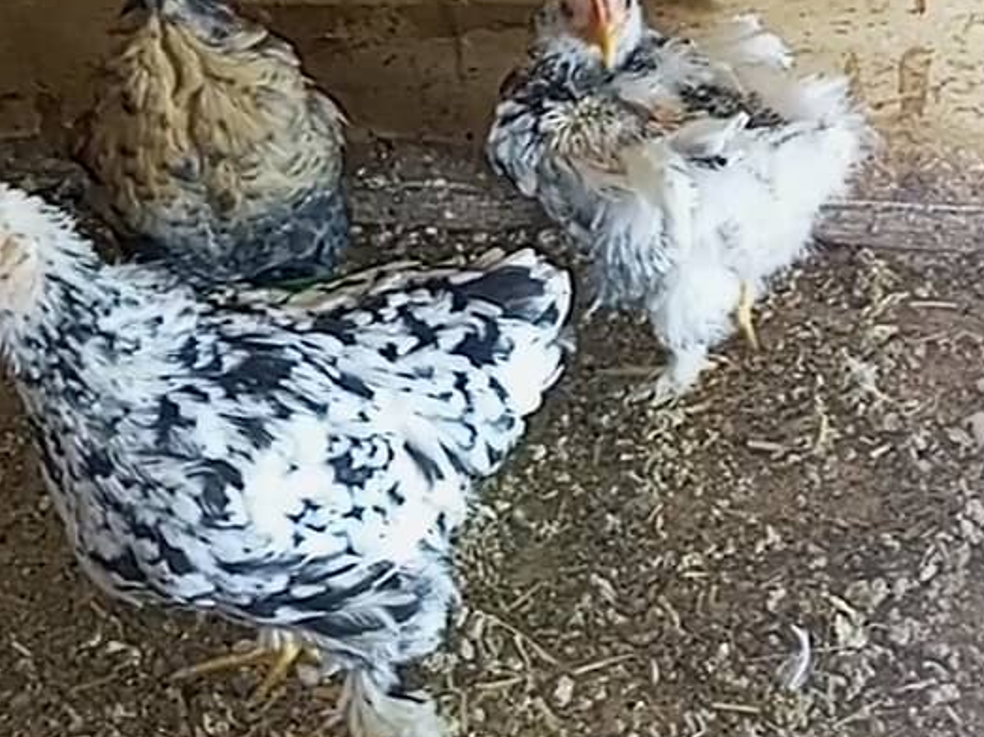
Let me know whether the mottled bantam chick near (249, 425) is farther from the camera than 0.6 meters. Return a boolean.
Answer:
True
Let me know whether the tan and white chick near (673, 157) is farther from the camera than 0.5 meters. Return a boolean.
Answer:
True
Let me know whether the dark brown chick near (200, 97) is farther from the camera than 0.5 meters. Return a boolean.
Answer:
True
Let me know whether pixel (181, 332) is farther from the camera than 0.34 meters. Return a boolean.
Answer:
True
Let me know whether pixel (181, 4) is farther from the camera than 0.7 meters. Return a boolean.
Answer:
True
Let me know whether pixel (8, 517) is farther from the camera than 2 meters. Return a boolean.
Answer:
False
